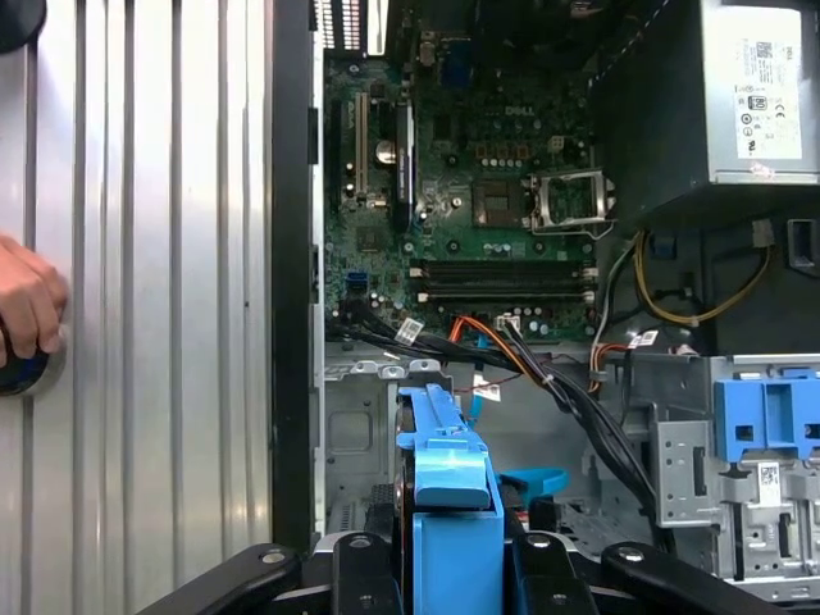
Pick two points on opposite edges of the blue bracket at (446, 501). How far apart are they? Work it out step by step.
Actual size: about 2.0 cm
Endpoints: (415, 504), (499, 496)
Size in the image = sqrt((499 - 415)^2 + (504 - 496)^2) = 84 px
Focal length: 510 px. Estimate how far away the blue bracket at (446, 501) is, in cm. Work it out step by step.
Distance from the camera = focal length * actual size / size in the image = 510 * 2.0 / 84 = 12.1 cm
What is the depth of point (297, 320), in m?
0.265
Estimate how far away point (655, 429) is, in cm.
29.6
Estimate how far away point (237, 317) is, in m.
0.435
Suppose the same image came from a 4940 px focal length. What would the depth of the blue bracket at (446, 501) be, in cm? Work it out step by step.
Distance from the camera = focal length * actual size / size in the image = 4940 * 2.0 / 84 = 117.6 cm
